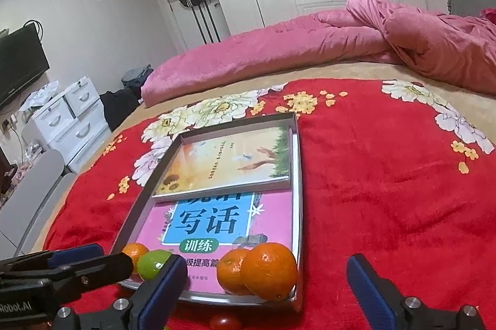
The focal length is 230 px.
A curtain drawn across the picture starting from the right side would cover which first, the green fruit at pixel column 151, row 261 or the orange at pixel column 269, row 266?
The orange.

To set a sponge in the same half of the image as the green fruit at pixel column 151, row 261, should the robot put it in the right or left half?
Left.

